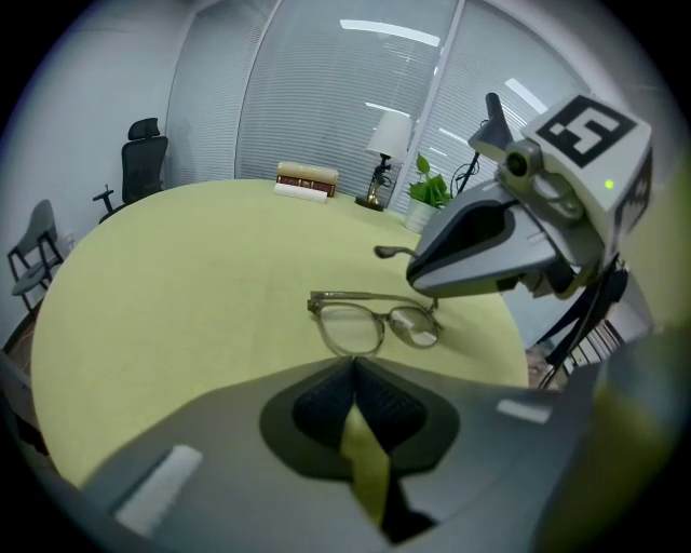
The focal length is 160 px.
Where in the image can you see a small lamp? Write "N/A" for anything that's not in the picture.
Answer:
383,150
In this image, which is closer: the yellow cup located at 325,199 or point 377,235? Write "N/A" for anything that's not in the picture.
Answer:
N/A
